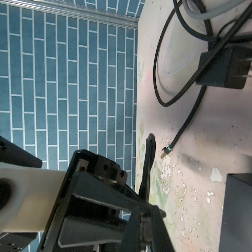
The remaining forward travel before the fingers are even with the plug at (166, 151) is 18.3 centimetres.
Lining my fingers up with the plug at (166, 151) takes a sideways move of 4.9 centimetres right.
